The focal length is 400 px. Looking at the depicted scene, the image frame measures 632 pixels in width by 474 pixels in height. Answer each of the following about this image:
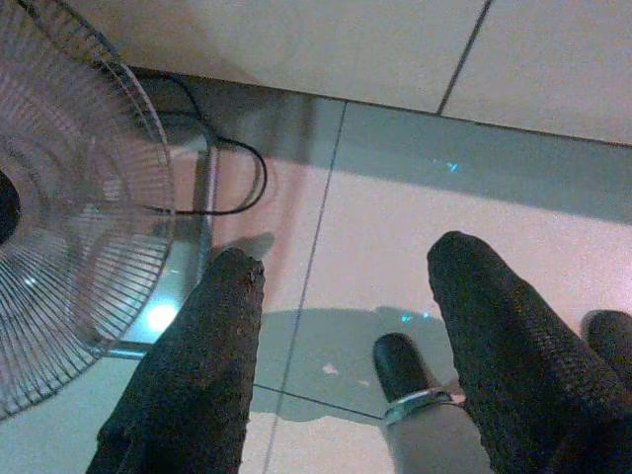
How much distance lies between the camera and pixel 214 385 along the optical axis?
0.067m

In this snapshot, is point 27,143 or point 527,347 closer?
point 527,347

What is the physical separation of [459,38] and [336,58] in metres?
0.161

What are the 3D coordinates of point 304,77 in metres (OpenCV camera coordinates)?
(-0.022, -0.238, 0.587)

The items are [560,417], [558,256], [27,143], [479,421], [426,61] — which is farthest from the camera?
[558,256]

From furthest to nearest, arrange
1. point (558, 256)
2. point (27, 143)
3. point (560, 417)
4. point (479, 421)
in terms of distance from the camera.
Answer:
point (558, 256)
point (27, 143)
point (479, 421)
point (560, 417)

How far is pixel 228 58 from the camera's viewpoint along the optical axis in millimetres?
577

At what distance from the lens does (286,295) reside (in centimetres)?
66.7

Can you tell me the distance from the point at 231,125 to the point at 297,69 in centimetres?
19.3

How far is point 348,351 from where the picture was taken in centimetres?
65.3

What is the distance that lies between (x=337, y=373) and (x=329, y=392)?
0.033 m

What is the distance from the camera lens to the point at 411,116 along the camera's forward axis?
26.56 inches

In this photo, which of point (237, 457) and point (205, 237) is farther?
point (205, 237)

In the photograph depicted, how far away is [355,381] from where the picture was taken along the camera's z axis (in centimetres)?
64.5

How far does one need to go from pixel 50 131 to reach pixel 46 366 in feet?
0.778

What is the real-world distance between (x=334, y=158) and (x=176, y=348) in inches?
25.09

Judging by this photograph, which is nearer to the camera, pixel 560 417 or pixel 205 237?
pixel 560 417

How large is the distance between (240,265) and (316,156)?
0.612 meters

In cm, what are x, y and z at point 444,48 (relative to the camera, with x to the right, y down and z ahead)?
(13.8, -21.0, 44.0)

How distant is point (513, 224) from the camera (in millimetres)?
637

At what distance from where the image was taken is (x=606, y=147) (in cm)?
63.0

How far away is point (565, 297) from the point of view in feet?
2.021

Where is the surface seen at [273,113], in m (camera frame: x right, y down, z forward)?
(-0.082, -0.222, 0.704)
